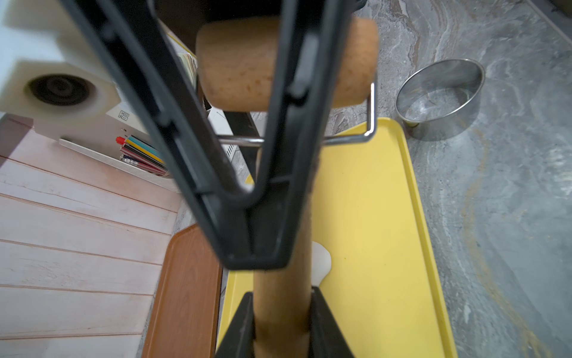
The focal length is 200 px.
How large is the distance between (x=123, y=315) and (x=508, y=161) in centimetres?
69.0

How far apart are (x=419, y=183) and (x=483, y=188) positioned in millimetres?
47

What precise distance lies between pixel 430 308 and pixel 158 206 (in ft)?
2.049

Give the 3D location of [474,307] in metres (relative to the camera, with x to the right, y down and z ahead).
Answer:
(0.147, 0.088, 0.152)

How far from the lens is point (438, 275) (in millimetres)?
171

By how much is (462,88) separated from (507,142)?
0.237 feet

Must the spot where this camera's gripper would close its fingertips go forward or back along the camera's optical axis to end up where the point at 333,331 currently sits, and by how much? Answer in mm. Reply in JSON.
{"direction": "back", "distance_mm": 36}

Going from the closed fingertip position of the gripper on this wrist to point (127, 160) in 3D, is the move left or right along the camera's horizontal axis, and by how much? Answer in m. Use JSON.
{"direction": "left", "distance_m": 0.272}

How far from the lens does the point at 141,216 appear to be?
535 millimetres

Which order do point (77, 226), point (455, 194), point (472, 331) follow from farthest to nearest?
point (77, 226), point (455, 194), point (472, 331)

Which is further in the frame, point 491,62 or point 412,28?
point 412,28

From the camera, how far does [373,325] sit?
184mm

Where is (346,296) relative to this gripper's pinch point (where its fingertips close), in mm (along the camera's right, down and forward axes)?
(68, 59, 113)

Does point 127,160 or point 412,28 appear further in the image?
point 127,160

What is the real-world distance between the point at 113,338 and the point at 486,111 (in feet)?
2.367

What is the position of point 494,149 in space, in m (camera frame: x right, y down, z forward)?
(0.191, -0.028, 0.179)

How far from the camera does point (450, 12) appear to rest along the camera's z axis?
25.6cm

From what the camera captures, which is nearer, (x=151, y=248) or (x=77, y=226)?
(x=77, y=226)

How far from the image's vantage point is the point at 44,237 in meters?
0.402

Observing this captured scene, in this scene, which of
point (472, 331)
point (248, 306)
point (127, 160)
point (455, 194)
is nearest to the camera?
point (248, 306)

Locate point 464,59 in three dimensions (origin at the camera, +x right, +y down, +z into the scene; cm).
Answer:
(18.0, -11.3, 19.6)

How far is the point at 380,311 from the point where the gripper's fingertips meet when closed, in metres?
0.142

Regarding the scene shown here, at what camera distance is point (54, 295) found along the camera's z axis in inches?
15.45

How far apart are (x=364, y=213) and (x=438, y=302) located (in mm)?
95

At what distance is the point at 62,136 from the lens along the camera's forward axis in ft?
1.292

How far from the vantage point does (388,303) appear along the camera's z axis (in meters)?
0.183

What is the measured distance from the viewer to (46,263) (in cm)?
39.6
